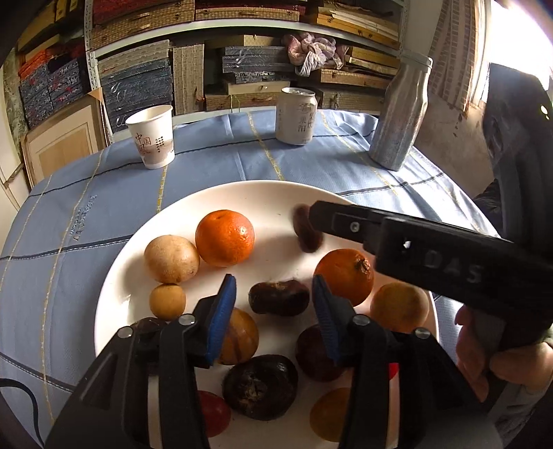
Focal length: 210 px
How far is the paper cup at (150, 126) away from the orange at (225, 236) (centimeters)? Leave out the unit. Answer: 20.8
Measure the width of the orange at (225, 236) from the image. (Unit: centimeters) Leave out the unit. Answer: 4.5
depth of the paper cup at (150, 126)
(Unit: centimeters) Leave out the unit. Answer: 22.7
